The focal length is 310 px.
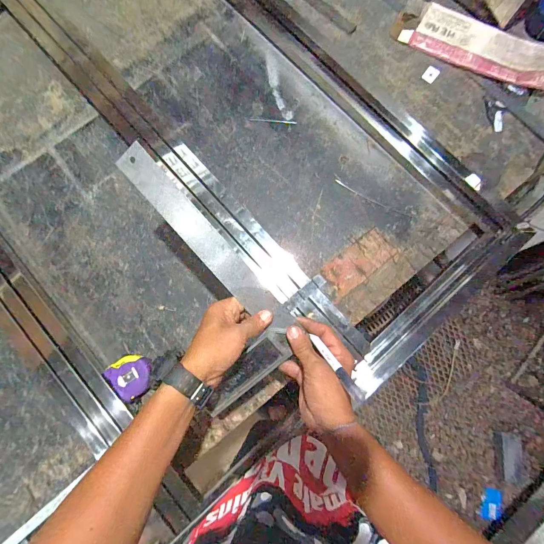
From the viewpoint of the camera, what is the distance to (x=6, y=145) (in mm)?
654

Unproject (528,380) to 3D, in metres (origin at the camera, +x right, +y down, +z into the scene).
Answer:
(1.059, 0.448, 1.275)

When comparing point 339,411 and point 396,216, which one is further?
point 396,216

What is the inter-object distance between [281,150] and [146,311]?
424 millimetres

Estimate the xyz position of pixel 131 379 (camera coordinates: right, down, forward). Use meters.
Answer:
(-0.243, 0.185, 0.535)

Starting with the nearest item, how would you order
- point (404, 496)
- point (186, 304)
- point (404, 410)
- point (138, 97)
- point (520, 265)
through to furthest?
point (404, 496)
point (186, 304)
point (138, 97)
point (520, 265)
point (404, 410)

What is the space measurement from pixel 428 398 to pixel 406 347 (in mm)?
958

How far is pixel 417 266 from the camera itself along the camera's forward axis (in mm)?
602

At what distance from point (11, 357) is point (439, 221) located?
2.793 feet

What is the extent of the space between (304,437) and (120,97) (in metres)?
0.746

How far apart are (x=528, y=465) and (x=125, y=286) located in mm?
1588

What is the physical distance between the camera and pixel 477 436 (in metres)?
1.264

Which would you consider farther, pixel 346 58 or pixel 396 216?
pixel 346 58

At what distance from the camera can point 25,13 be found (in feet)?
2.224

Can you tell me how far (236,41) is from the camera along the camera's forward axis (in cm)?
69.4

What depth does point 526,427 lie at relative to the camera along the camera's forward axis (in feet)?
4.094

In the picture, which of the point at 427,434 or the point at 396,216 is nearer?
the point at 396,216

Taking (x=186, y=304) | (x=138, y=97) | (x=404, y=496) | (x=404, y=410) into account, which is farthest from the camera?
(x=404, y=410)

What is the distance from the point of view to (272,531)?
0.947 ft

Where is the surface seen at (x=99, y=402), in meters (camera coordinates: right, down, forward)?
(-0.295, 0.224, 0.531)

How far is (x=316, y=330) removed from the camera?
1.349ft

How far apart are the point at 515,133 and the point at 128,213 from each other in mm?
817

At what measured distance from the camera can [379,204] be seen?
0.622 metres
